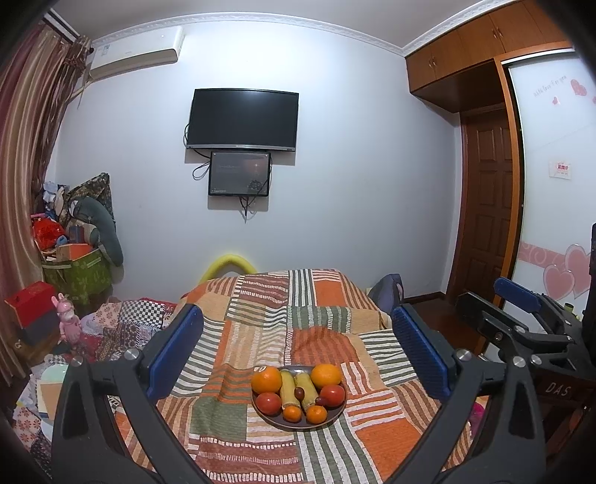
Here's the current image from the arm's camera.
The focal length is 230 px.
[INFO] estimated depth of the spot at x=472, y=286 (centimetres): 171
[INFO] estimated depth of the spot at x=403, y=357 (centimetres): 50
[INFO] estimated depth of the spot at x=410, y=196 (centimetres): 178
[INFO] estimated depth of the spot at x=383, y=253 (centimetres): 182
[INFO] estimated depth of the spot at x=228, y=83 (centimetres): 128
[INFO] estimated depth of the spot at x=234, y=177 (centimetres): 136
